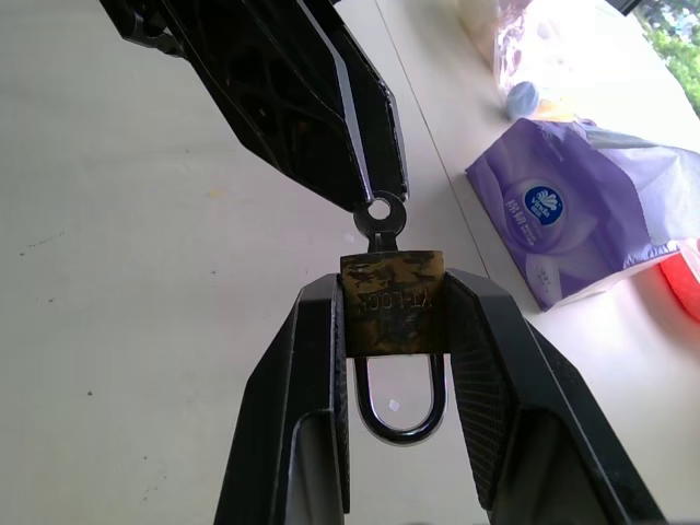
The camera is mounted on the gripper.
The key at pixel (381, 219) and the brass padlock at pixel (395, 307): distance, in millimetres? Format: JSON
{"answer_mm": 23}
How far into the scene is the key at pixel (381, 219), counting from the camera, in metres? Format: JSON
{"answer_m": 0.104}
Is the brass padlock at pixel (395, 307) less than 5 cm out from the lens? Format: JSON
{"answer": false}
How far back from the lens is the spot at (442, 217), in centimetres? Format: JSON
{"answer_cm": 29.3}
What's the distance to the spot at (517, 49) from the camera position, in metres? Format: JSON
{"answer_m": 0.381}
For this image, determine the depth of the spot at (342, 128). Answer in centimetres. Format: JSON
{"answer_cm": 9.3}
